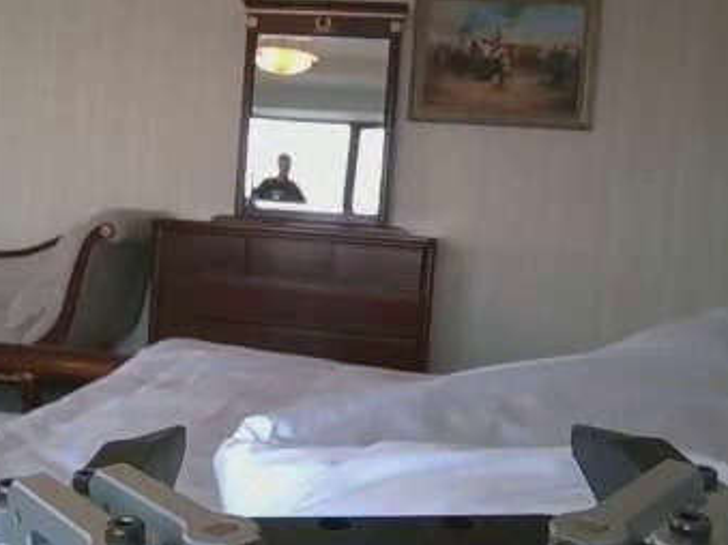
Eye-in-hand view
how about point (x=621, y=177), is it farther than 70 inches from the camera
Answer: Yep
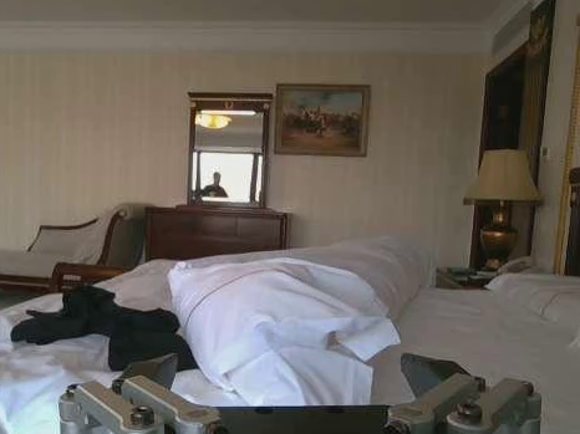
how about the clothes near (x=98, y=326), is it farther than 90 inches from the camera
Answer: Nope
